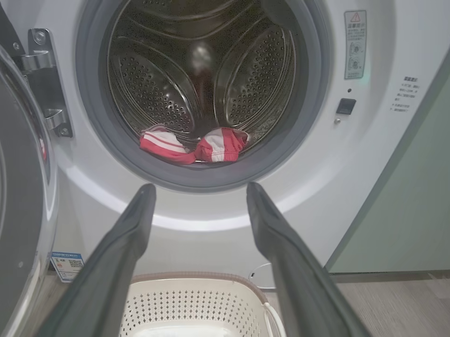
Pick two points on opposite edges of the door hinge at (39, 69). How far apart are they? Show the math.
Actual span ≈ 12.3 cm
Edges: (30, 29), (53, 129)
Span in the image = √((53 − 30)² + (129 − 29)²) = 103 px
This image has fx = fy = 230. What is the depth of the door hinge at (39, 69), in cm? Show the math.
Depth = focal length × actual span / span in the image = 230 × 12.3 / 103 = 27.5 cm
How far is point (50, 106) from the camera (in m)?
0.320
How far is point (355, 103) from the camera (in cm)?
33.3
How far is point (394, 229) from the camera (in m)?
0.491
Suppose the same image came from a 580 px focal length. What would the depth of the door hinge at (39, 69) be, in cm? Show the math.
Depth = focal length × actual span / span in the image = 580 × 12.3 / 103 = 69.3 cm
